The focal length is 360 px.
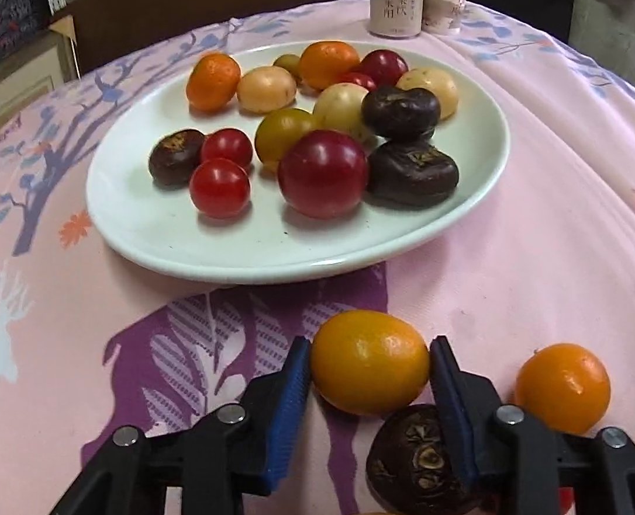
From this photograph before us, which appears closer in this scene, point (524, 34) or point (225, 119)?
point (225, 119)

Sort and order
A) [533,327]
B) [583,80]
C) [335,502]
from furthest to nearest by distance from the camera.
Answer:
[583,80], [533,327], [335,502]

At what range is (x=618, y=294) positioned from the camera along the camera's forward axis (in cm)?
13.4

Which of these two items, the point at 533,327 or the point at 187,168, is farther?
the point at 187,168

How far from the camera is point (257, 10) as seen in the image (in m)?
0.90

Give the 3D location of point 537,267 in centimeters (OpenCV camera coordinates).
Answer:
(10.7, 0.5, 15.3)

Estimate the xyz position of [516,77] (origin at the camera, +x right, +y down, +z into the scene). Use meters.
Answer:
(0.187, -0.178, 0.279)

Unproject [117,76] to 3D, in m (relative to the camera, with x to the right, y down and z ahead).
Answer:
(-0.279, -0.239, 0.386)

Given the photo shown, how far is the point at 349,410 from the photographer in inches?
4.32

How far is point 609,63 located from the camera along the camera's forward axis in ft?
3.16

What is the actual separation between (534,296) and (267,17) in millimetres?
529

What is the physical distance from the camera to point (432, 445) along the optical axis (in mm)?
94

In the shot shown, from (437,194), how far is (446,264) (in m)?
0.03

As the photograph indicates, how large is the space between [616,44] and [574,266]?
5.135 ft

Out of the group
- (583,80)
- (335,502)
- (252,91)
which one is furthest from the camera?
(583,80)

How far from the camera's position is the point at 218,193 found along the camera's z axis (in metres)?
0.16

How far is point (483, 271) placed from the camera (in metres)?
0.16

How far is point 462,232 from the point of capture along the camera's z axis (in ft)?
0.56

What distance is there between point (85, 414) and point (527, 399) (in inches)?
7.19

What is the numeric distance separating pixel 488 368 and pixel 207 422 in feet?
0.35

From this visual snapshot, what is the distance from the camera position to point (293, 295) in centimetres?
15.9

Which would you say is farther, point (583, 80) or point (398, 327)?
point (583, 80)

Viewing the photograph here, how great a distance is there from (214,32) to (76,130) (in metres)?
0.25
